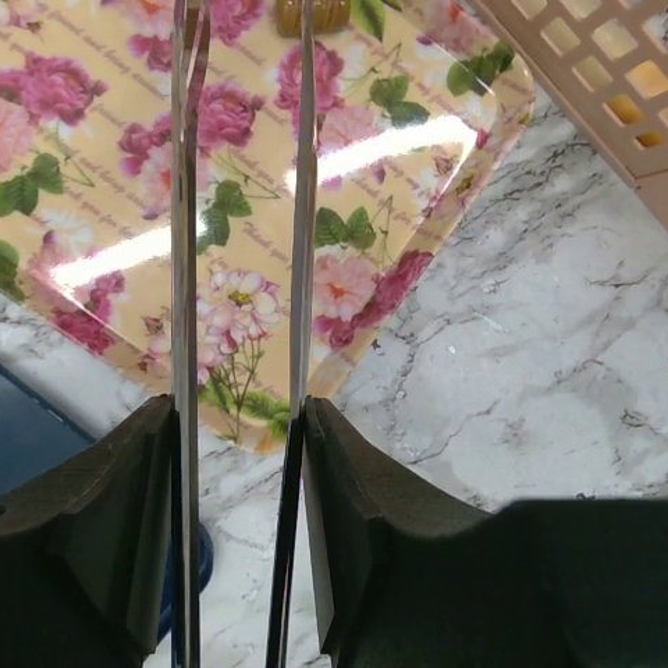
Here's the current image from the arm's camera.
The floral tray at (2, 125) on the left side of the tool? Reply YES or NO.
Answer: YES
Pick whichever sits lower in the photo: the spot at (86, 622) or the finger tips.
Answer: the spot at (86, 622)
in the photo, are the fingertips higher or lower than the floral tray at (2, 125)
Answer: lower
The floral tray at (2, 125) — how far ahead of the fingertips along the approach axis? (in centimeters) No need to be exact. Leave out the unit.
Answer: 15
